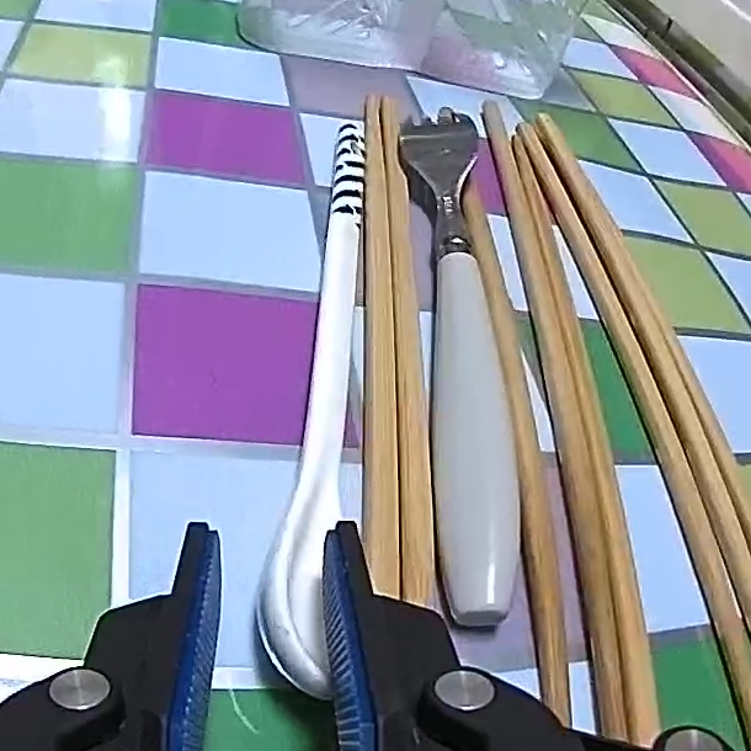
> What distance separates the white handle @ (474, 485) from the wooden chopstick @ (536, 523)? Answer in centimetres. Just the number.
1.7
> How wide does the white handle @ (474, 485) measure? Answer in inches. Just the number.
0.7
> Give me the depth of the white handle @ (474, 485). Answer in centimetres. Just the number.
14.4
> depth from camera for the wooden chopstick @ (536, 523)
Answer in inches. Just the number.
5.7
